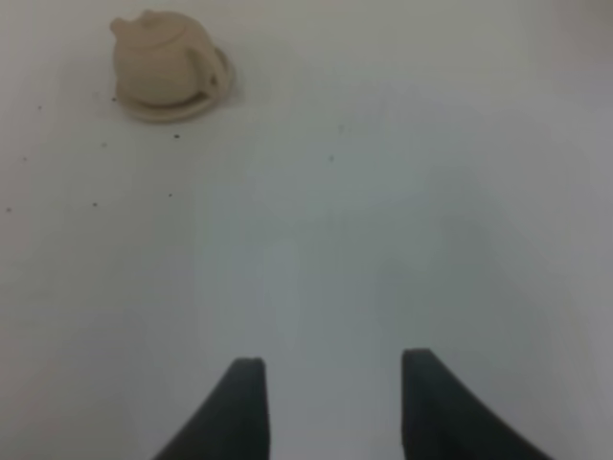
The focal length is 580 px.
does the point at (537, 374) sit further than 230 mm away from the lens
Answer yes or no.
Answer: No.
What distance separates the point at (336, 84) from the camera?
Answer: It's about 535 mm away.
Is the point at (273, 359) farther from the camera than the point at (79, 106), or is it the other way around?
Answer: The point at (79, 106) is further away.
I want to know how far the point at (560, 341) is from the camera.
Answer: Its depth is about 360 mm.
